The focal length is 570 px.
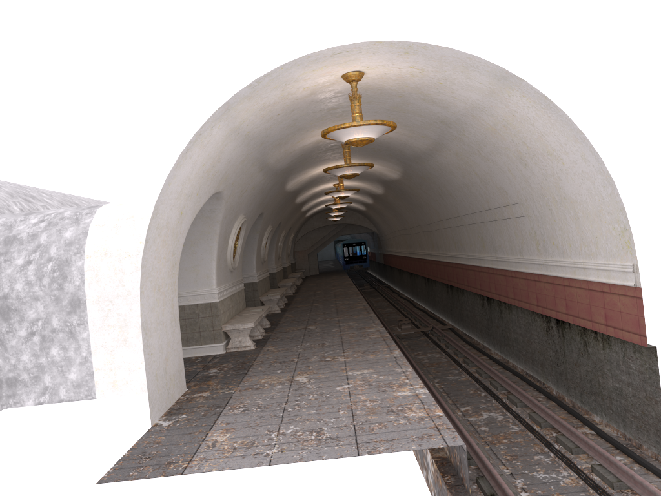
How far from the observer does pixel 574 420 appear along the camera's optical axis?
809 centimetres

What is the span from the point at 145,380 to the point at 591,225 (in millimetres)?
6333

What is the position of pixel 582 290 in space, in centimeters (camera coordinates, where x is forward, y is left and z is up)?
(791, -348, -58)

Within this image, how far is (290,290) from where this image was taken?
22.9 meters

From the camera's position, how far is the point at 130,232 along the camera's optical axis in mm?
8288

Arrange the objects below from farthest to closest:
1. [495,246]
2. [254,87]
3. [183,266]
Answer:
[495,246] → [183,266] → [254,87]

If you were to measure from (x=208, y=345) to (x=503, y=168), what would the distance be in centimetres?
612

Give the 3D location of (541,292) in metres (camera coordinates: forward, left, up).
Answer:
(9.48, -3.49, -0.74)

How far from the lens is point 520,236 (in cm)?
1006

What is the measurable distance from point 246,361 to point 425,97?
5151mm

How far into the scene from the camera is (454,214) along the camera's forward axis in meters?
14.3

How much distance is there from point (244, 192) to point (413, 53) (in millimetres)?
5321

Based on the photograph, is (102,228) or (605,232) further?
(102,228)

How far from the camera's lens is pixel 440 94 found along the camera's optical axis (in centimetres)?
808

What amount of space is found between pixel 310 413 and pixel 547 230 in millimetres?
4816

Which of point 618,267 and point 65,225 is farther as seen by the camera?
point 65,225

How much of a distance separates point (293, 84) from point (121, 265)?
349 centimetres

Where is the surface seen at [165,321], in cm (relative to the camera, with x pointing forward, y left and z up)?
(731, 210, -94)

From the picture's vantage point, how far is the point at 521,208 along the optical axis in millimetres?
9578

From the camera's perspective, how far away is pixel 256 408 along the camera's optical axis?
6.67 meters

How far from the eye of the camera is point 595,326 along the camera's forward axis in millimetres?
7634

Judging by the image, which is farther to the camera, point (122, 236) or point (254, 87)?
point (122, 236)

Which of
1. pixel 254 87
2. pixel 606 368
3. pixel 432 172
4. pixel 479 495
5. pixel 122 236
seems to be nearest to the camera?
pixel 479 495
